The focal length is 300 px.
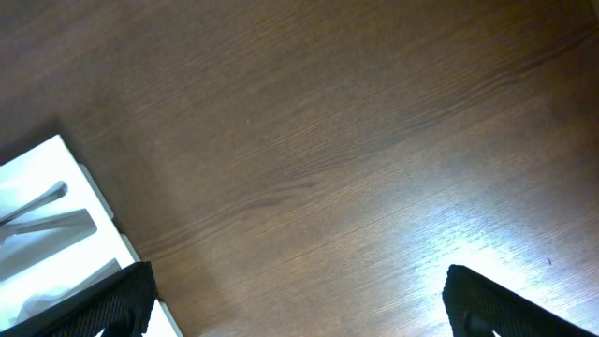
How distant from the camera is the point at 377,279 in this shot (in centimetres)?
38.7

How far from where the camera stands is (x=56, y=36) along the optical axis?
370mm

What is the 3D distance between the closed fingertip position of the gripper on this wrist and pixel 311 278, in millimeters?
315

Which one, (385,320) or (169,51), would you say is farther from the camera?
(385,320)

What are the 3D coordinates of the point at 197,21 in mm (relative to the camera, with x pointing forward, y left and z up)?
(363, 119, 175)

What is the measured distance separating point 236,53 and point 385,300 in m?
0.362

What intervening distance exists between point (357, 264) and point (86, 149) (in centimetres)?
37.4

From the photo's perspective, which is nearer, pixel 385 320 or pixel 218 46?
pixel 218 46

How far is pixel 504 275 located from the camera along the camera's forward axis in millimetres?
381

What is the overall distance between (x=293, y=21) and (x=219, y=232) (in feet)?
0.903

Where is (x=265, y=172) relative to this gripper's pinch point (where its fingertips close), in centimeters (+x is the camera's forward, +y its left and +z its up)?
(28.3, 3.9, 2.8)

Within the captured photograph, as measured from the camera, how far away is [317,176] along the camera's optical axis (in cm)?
37.6

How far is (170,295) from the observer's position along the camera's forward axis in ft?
1.309

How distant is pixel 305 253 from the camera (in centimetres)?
38.7

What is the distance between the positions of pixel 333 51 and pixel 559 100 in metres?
0.274

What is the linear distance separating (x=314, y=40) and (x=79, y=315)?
35.4 centimetres

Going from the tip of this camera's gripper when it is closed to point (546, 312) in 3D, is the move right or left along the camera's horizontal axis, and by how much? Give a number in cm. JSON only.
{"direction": "right", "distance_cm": 5.4}

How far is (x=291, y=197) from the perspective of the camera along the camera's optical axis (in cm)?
38.0

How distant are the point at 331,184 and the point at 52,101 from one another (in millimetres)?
366

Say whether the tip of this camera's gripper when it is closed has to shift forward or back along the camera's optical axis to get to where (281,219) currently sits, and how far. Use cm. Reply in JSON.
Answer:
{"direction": "forward", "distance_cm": 28.9}

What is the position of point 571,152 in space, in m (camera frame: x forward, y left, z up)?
(0.363, -0.331, 0.019)

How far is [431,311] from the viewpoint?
389 millimetres

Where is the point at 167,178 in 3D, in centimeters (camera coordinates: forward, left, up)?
(38.3, 16.4, -1.4)

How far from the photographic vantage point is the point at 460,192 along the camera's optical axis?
37.3 cm
